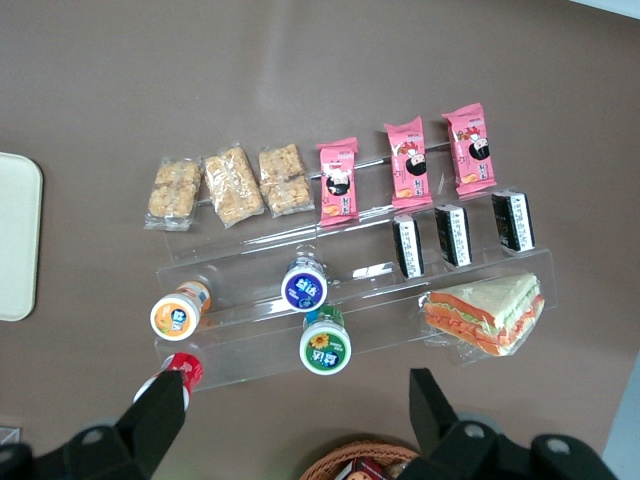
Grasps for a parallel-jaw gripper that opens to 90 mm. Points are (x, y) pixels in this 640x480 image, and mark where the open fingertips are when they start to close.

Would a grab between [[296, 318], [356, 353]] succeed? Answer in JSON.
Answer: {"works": true}

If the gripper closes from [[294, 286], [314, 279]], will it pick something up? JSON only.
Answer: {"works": false, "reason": "slips"}

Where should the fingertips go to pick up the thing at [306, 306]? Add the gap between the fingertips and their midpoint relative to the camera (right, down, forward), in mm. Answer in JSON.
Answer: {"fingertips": [[288, 344], [351, 314]], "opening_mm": 78, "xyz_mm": [-5, 101, 436]}

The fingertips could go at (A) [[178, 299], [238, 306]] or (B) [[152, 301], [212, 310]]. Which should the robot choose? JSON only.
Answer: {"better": "B", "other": "finger_hits_object"}

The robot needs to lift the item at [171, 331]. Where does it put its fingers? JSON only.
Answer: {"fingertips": [[159, 290], [203, 332]]}

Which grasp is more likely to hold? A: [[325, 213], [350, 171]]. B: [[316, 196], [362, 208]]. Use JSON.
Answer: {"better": "B", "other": "too_narrow"}

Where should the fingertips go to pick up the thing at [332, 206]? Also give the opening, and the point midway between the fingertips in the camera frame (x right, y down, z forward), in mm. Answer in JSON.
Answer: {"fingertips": [[314, 185], [358, 184]], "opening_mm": 66, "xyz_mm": [19, -83, 578]}

